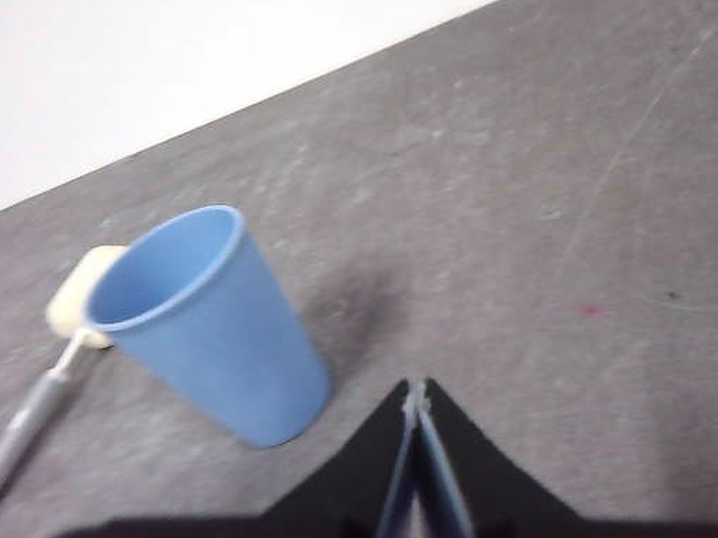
- What left-right shift would put the TCP in line with the cup at pixel <210, 320>? Report lengths in cm.
- left 8.7 cm
